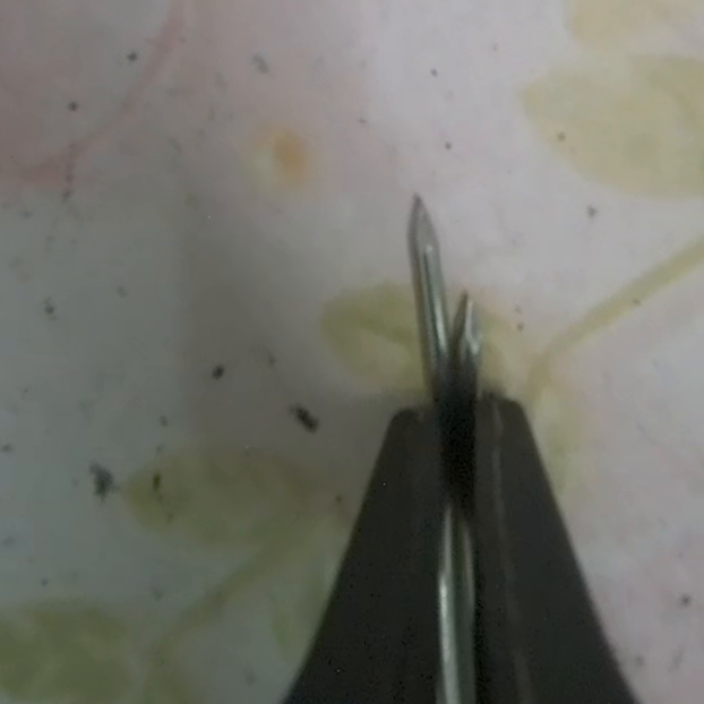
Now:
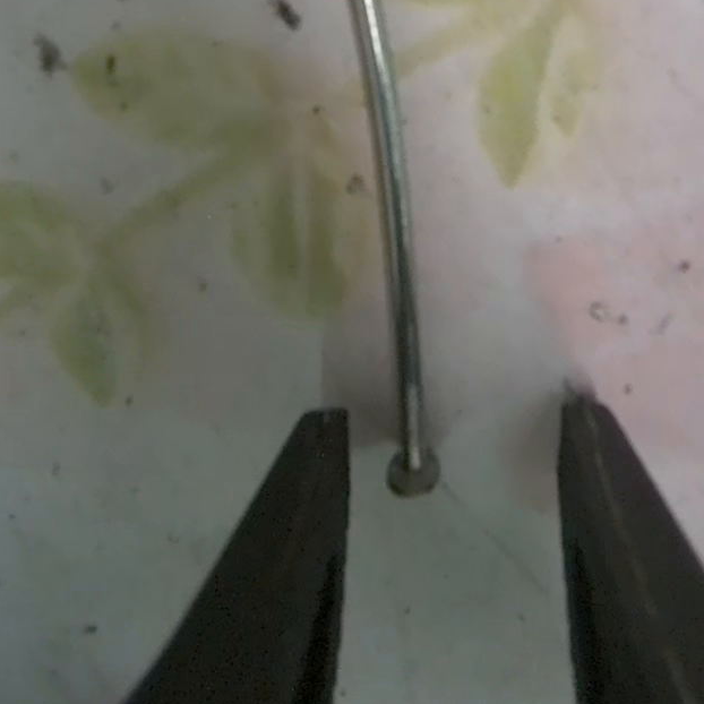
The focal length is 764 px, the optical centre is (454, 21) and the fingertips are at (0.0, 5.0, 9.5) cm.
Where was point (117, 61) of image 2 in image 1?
[162, 478]
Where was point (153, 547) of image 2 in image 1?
out of view
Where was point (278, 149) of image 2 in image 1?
[308, 539]
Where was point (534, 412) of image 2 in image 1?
out of view
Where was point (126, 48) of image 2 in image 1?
[169, 466]
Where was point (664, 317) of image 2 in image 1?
[677, 652]
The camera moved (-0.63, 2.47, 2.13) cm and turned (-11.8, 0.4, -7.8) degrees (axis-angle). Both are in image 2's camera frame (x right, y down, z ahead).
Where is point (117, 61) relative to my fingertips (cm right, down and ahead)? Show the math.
In image 1: (162, 478)
Lens distortion: small, but non-square pixels can throw off triangulation
Estimated depth ~ 8.8 cm
Right of the camera = (x - centre x) * depth / focal length = (117 - 454) * 8.8 / 764 = -3.9 cm
Down from the camera = (y - centre y) * depth / focal length = (61 - 21) * 8.8 / 764 = 0.5 cm
From the fingertips = (right, down, depth) - fingertips = (-3.9, 0.5, 8.8) - (0.0, 5.0, 9.5) = (-3.9, -4.5, -0.7) cm
Would closing now pinch that exact spot? no
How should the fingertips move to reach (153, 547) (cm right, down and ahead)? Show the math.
In image 1: out of view, so can't triangulate
Estimated depth ~ 10.9 cm
Right of the camera ~ -4.3 cm
Down from the camera ~ 7.0 cm
From the fingertips = (right, down, depth) - fingertips = (-4.3, 7.0, 10.9) - (0.0, 5.0, 9.5) = (-4.3, 2.0, 1.4) cm
Would closing now pinch that exact spot? no
